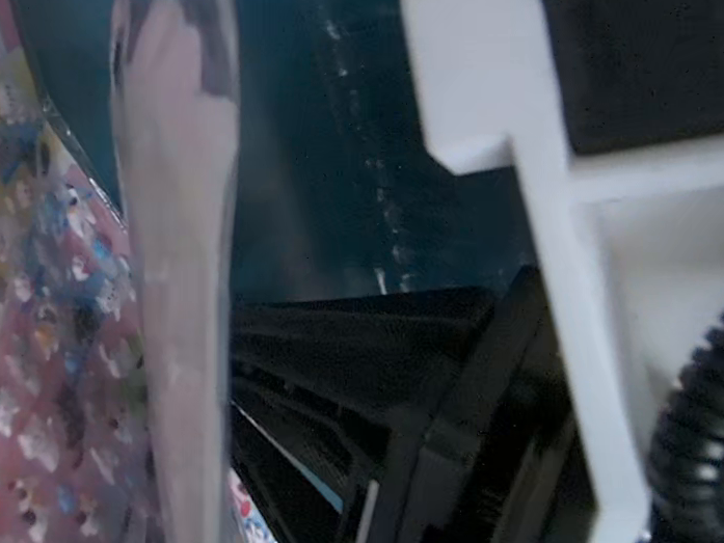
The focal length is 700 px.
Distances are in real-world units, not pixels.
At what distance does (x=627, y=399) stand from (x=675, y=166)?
0.03 m

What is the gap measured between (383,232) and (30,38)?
12.2 cm

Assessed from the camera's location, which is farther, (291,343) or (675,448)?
(291,343)

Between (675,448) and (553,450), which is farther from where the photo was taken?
(553,450)

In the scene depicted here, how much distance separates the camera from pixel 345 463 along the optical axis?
0.15 m

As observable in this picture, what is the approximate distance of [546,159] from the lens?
0.336 ft

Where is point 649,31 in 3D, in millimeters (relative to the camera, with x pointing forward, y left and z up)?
(96, -35, 28)

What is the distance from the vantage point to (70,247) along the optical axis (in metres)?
0.15

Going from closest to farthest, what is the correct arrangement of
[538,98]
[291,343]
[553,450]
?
1. [538,98]
2. [553,450]
3. [291,343]

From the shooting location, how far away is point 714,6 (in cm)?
9.3

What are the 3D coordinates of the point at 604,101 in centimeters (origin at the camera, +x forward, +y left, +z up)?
(9.9, -3.0, 2.1)

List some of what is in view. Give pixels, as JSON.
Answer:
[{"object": "glossy lilac sticker sheet", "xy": [182, 284]}]

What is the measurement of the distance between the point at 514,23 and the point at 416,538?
3.27 inches

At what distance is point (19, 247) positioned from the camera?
13.2 centimetres

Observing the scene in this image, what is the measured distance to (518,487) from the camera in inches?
4.89

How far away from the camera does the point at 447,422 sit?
12.8cm

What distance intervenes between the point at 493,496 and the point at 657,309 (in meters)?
0.04

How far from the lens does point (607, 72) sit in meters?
0.10
